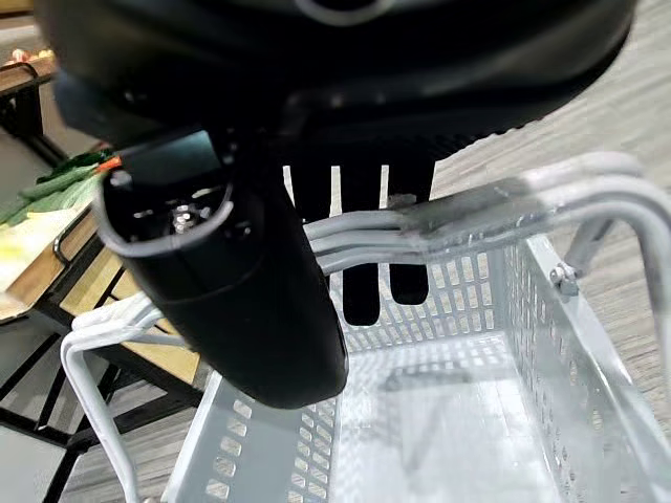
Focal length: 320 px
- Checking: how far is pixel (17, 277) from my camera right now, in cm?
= 72.7
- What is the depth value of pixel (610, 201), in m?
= 0.077
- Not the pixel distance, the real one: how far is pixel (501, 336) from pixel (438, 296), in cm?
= 8.2
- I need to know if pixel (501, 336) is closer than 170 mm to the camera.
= no
